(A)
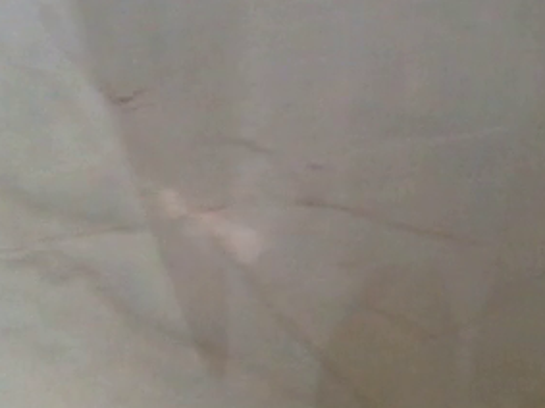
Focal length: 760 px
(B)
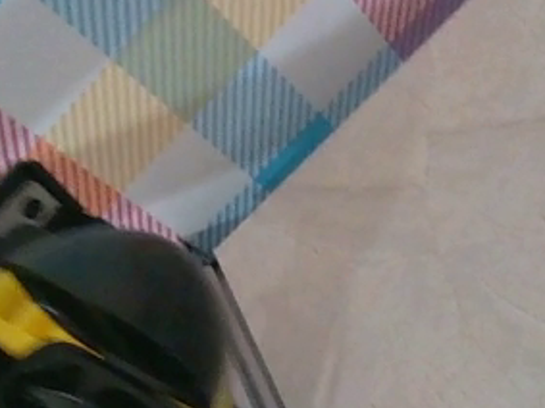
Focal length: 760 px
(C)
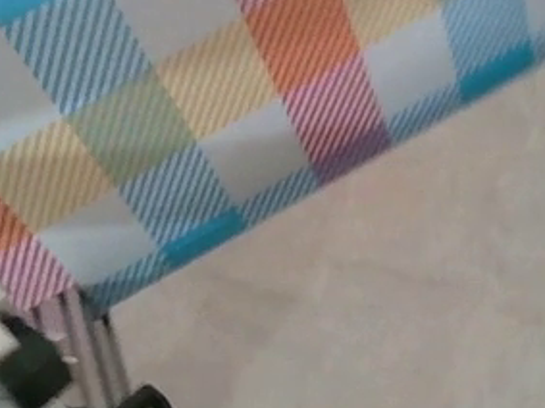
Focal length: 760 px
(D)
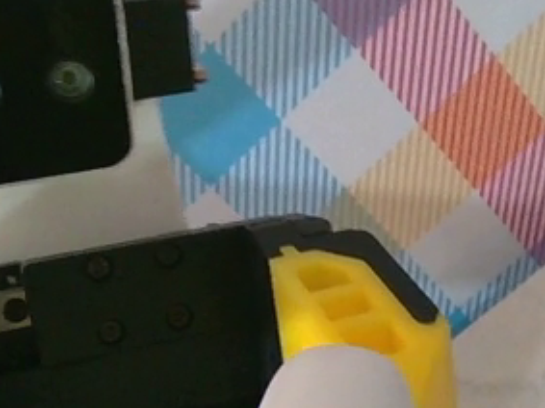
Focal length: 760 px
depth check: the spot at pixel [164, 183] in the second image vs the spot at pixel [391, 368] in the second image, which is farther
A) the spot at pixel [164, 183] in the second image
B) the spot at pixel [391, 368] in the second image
A)
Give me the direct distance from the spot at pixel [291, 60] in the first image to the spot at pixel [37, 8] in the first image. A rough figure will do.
3 cm
